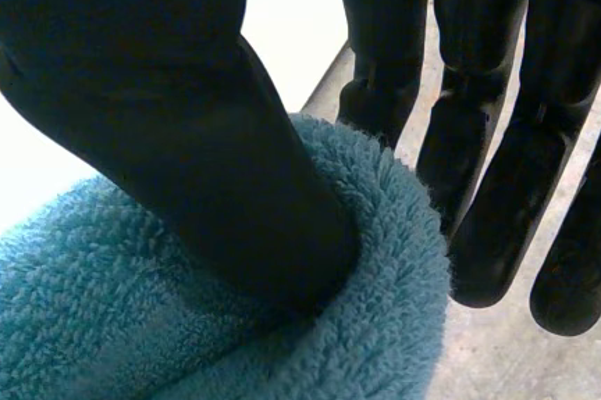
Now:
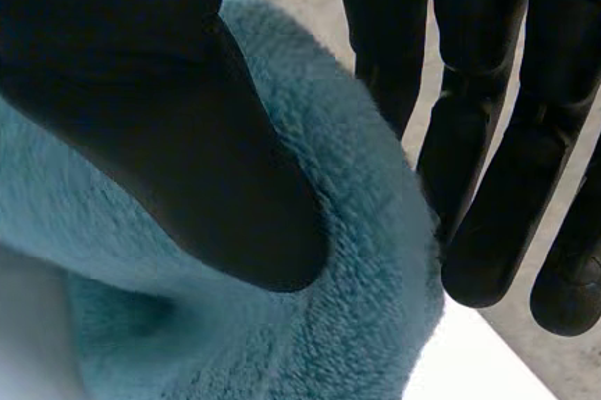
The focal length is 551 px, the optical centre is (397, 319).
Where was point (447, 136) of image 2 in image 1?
moved
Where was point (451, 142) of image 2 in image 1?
moved
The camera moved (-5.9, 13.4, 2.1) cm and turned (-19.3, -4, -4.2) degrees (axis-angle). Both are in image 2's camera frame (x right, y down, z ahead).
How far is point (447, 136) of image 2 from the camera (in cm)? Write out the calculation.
Same point in image 1: it moved, so can't triangulate
Depth ≈ 14.5 cm
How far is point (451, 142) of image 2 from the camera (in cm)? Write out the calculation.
Same point in image 1: it moved, so can't triangulate
Depth ≈ 14.5 cm
